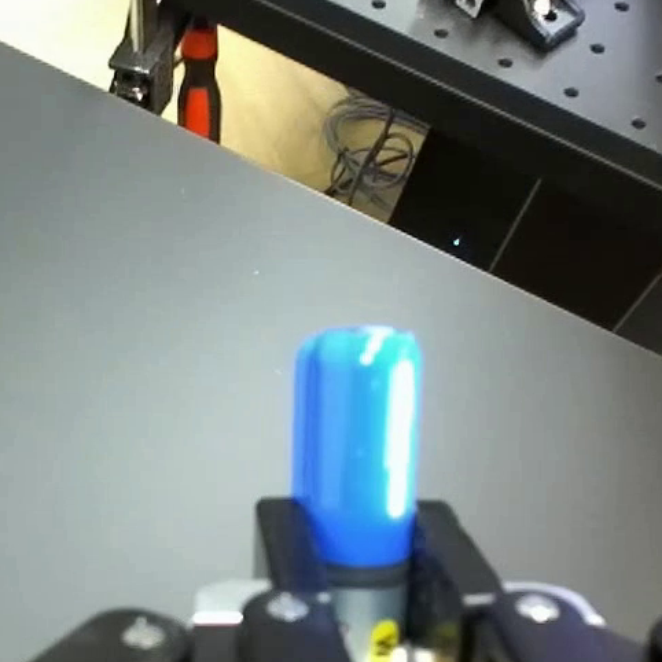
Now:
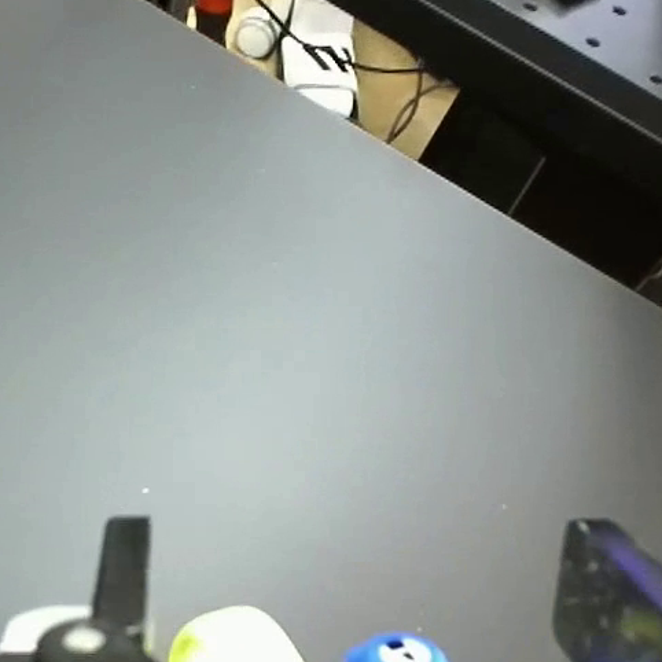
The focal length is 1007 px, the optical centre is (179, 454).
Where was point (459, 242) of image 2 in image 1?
[454, 316]
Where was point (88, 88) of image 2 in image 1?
[83, 209]
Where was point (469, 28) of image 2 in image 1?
[446, 87]
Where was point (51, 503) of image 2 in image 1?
hidden
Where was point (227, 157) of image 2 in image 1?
[222, 261]
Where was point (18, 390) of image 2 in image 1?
[52, 541]
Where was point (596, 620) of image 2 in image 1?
on the gripper
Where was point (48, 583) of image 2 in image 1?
out of view
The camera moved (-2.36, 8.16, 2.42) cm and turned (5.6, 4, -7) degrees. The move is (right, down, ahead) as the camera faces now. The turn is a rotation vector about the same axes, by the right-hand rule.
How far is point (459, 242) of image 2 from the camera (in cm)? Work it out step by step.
Match in image 1: (454, 316)
Lens distortion: small
With the camera's turn undone = (454, 316) rotated by (-5.6, -4, 7) degrees = (387, 446)
Parallax in y = 446 - 242 = 204 px
Pixels from centre = 446 - 454 = -8 px
Depth = (focal length * move down - pixels from centre * move ahead) / parallax = (1007 * 8.16 - (-8) * 2.42) / 204 = (8217.12 - (-19.36)) / 204 = 8236.48 / 204 = 40.4 cm
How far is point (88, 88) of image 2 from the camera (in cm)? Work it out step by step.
Match in image 1: (83, 209)
Lens distortion: small
With the camera's turn undone = (83, 209) rotated by (-5.6, -4, 7) degrees = (39, 295)
Parallax in y = 295 - 88 = 207 px
Pixels from centre = 295 - 454 = -159 px
Depth = (focal length * move down - pixels from centre * move ahead) / parallax = (1007 * 8.16 - (-159) * 2.42) / 207 = (8217.12 - (-384.78)) / 207 = 8601.9 / 207 = 41.6 cm
